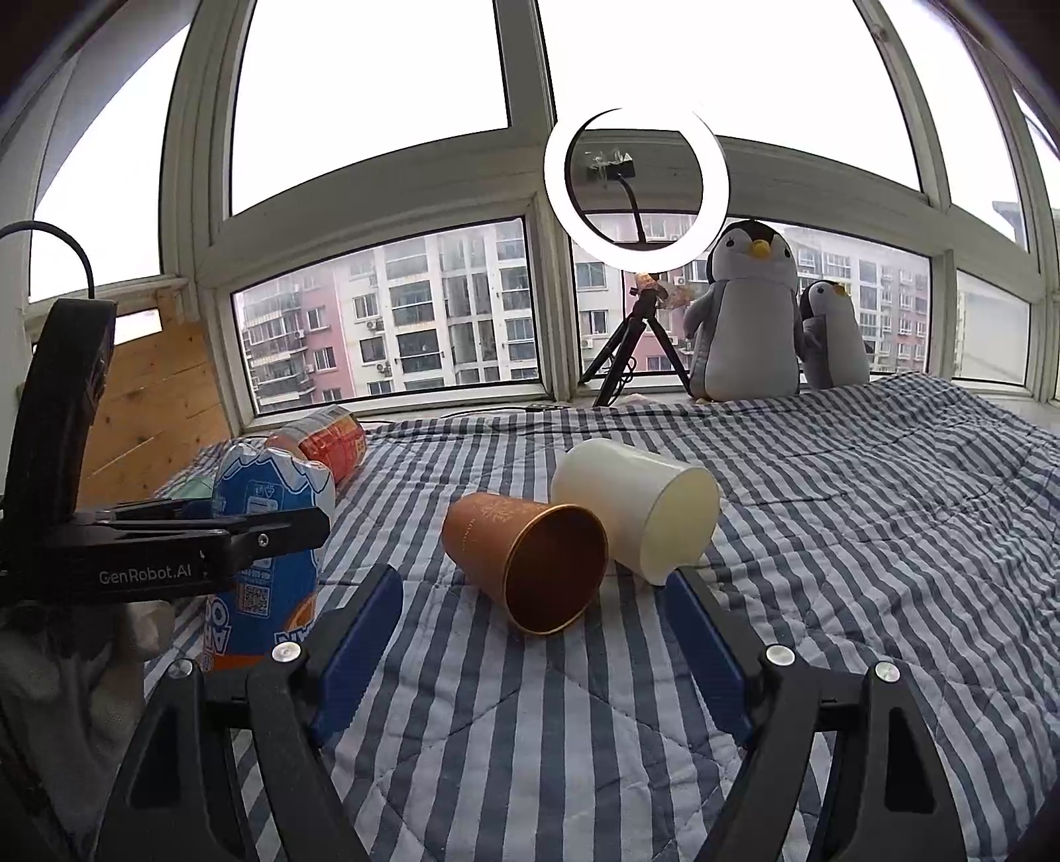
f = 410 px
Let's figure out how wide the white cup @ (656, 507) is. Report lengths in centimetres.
5.7
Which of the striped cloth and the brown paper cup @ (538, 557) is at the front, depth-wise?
striped cloth
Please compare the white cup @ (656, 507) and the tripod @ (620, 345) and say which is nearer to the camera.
white cup
